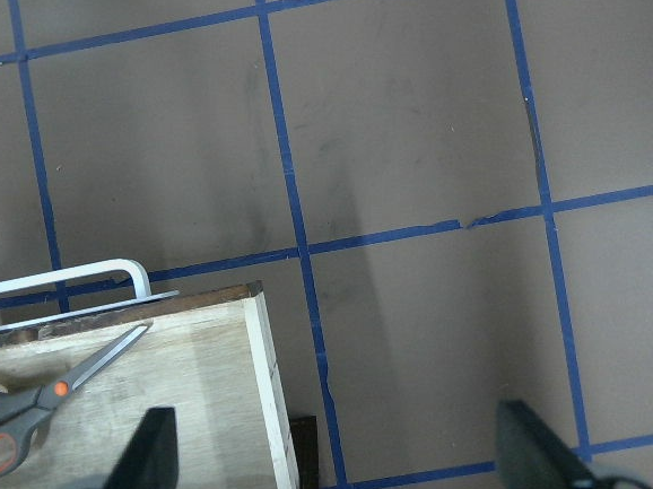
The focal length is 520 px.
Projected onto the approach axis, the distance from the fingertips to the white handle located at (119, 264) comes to 206 mm.
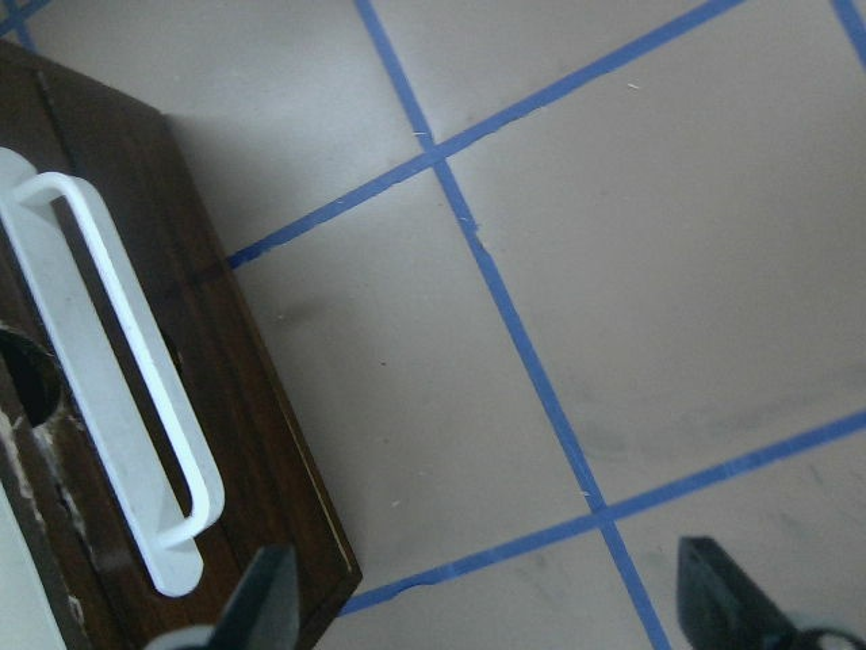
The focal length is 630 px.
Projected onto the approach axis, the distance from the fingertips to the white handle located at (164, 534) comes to 101 mm.
